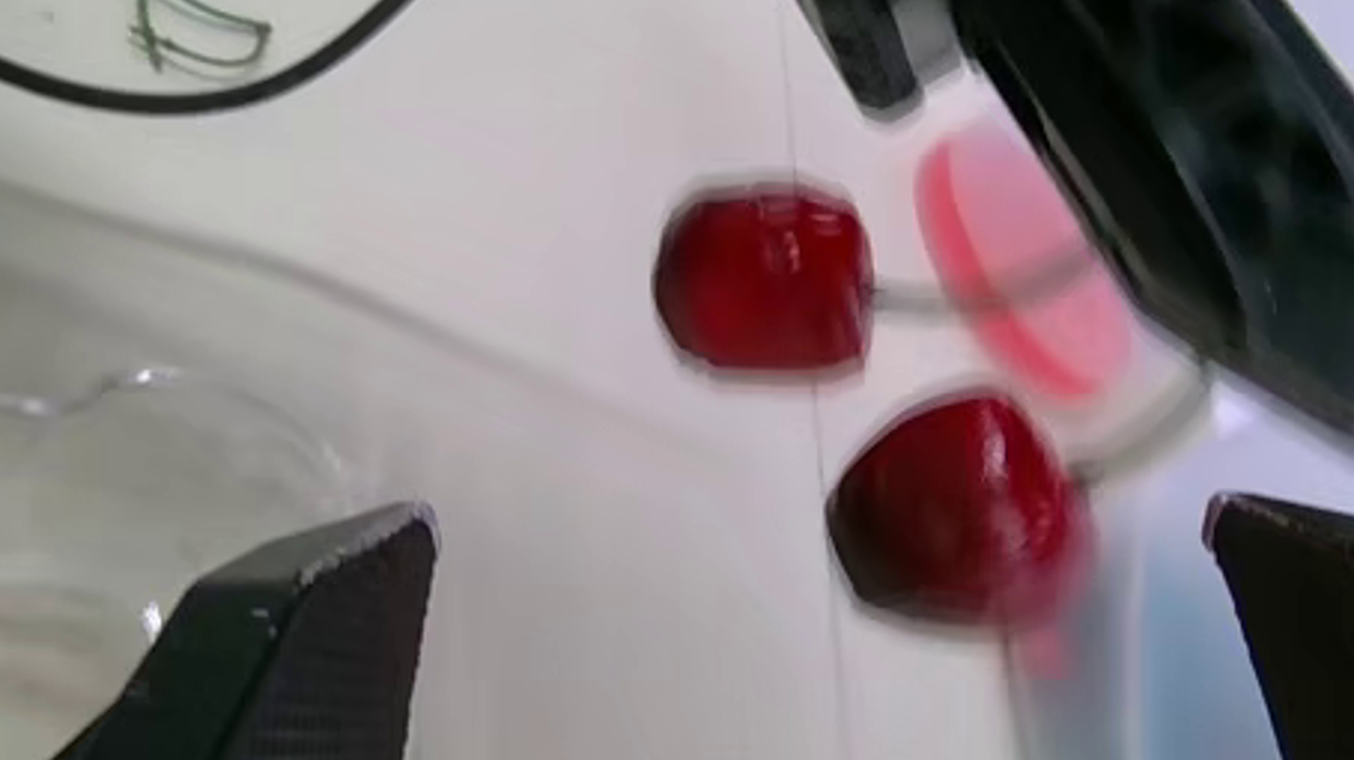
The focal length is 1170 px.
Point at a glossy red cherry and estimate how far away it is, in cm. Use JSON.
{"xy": [955, 517], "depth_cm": 12.0}
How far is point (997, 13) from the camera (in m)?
0.129
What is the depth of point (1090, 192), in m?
0.125
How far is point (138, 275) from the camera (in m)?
0.286
